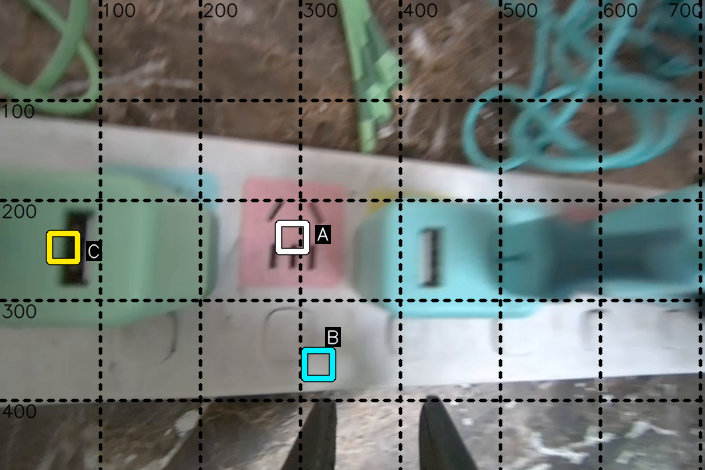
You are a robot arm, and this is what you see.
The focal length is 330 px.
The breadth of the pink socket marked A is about 3.4 centimeters.
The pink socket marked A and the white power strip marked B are 4.1 centimeters apart.
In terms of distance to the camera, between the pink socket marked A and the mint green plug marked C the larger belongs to the pink socket.
